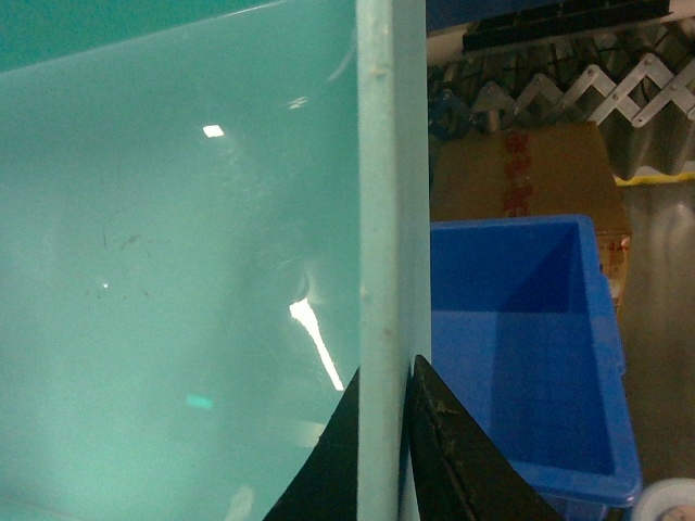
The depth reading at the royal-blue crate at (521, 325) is 0.67 meters.
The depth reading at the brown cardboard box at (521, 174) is 0.94 meters.
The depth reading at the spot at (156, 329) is 0.17 meters.
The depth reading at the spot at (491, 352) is 0.66 meters.
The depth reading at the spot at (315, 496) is 0.06 meters.
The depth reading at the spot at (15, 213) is 0.20 meters.
